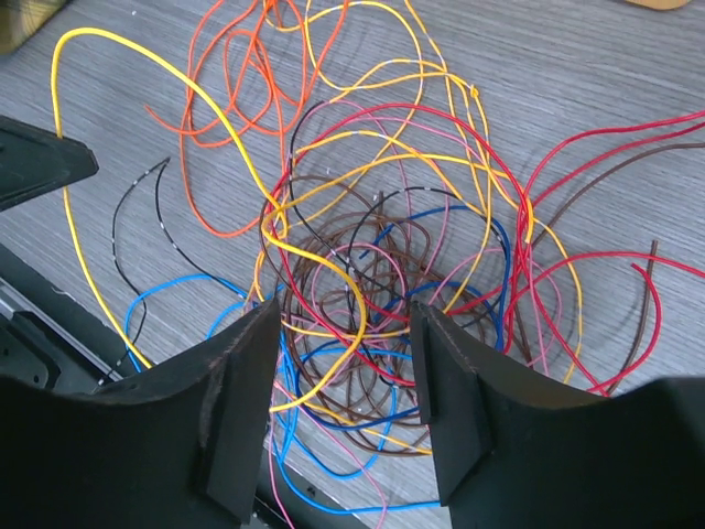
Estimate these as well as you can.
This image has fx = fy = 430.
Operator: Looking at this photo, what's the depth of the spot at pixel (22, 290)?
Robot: 14.1 in or so.
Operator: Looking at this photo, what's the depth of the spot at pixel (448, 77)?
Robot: 9.3 in or so.
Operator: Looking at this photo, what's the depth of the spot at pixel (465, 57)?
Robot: 9.3 in or so.
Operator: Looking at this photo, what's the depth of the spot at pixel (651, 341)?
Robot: 7.9 in or so.
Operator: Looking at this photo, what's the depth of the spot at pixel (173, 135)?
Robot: 11.9 in or so.
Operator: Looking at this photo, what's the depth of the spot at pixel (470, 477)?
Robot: 3.3 in or so.
